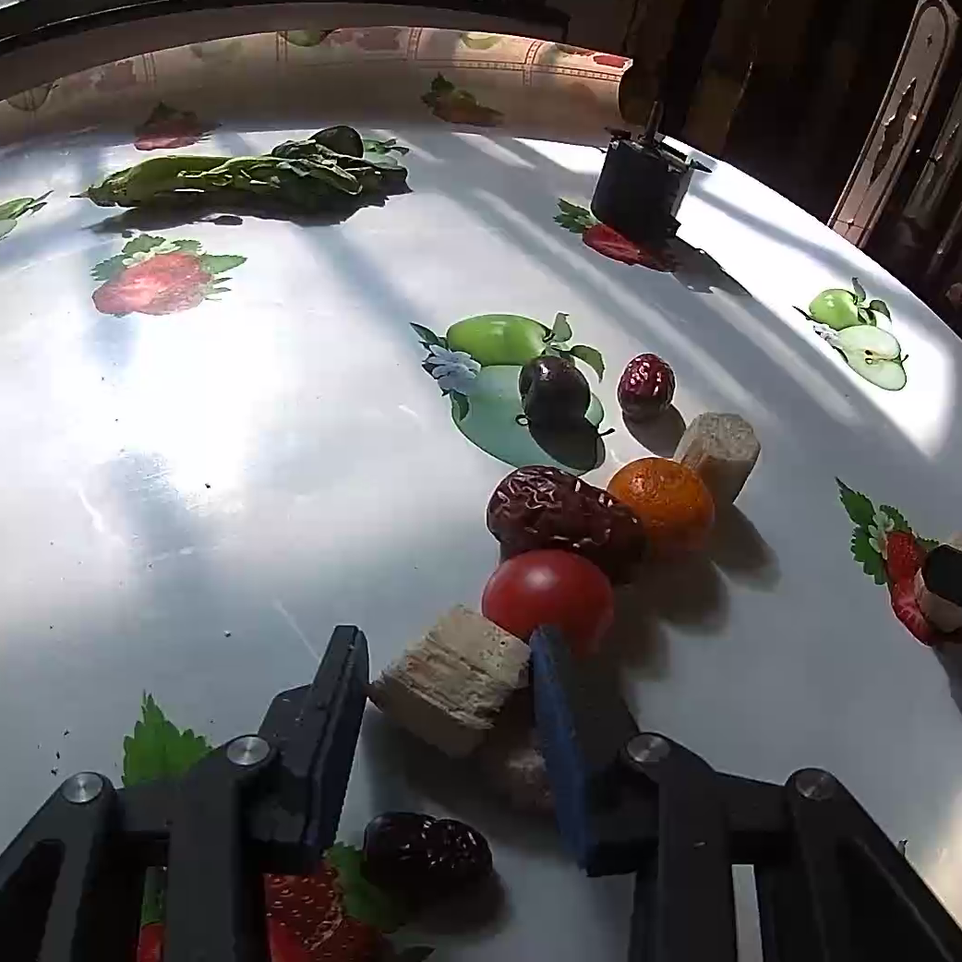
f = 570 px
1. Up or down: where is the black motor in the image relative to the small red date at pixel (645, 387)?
up
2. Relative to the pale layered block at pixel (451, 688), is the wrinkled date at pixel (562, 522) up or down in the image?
up
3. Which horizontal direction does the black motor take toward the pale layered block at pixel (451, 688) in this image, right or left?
left
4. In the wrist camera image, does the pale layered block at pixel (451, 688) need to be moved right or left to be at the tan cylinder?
right
